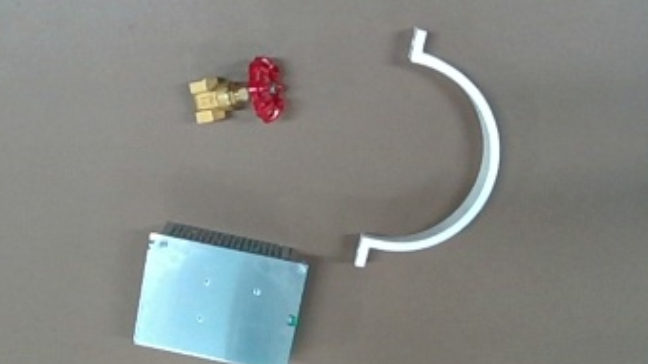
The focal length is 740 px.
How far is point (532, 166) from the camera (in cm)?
60.8
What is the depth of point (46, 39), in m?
0.61
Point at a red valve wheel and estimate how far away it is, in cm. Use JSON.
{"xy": [267, 86], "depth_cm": 56.6}
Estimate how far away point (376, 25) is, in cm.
59.4
